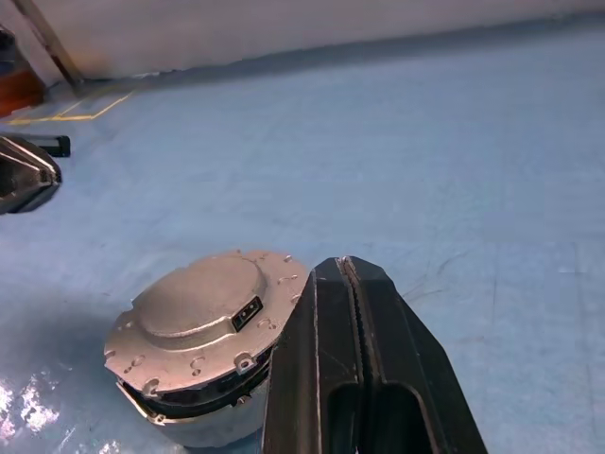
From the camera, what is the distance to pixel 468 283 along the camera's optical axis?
0.666 ft

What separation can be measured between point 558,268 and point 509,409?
8.5cm

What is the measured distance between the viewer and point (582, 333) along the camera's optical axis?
0.545 ft

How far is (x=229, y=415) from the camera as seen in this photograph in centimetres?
15.3

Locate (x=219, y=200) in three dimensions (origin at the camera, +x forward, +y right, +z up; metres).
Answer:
(0.346, -0.073, 0.024)

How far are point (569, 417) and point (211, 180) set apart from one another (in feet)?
1.094

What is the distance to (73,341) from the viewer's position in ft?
0.837

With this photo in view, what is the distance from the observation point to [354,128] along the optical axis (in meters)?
0.394

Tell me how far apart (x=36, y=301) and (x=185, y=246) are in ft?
0.442

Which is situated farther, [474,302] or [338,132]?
[338,132]

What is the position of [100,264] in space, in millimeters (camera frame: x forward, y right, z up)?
(320, -171, -32)

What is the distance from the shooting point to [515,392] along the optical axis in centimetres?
15.5

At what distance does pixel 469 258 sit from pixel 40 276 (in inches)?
13.94

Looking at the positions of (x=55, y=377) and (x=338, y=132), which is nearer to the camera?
(x=55, y=377)

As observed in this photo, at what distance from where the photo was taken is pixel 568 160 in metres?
0.261

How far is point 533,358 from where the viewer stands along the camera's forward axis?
6.44 inches
